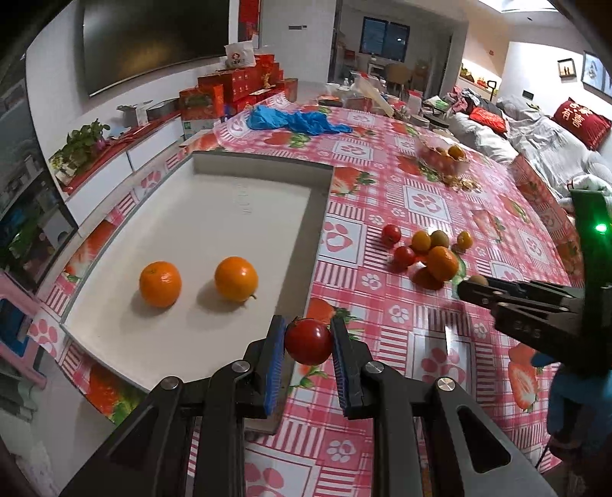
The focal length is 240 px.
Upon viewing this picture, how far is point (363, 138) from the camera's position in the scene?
457mm

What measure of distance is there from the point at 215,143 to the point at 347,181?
246mm

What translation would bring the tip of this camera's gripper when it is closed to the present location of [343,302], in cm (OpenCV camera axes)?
(3.1, 0.1, 7.3)

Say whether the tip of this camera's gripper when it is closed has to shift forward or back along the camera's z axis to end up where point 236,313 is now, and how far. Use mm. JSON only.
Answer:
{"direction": "forward", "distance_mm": 54}

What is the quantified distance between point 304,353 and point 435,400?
65 mm

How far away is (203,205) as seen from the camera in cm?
26.8

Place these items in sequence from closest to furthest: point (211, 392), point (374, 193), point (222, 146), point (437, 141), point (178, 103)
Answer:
point (211, 392), point (374, 193), point (222, 146), point (437, 141), point (178, 103)

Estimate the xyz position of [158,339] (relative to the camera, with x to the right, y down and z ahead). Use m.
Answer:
(-0.124, 0.065, 0.160)

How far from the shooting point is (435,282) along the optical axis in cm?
22.4

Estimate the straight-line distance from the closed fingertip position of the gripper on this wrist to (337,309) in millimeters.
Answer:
73

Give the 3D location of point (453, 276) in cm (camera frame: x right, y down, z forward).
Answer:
(14.7, 1.5, 20.8)

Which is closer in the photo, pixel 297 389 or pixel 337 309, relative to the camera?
pixel 297 389

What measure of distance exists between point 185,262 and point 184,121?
1990 mm

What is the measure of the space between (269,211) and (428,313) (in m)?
0.20

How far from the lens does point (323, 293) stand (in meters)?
0.21

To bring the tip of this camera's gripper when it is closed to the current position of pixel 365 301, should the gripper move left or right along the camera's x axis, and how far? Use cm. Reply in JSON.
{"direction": "right", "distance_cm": 5.1}

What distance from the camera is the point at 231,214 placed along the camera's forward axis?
0.852 feet

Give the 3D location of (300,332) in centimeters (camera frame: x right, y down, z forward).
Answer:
(-0.4, 3.4, 11.0)

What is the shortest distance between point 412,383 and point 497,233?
1.175 feet

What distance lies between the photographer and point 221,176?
310 millimetres

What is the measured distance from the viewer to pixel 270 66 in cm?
190.9

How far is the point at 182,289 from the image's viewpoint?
0.630ft

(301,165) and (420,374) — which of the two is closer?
(420,374)

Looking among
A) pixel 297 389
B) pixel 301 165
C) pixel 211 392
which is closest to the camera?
pixel 211 392

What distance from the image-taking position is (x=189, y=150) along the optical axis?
311 mm

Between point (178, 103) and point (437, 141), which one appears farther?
point (178, 103)

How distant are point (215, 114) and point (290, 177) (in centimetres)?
170.0
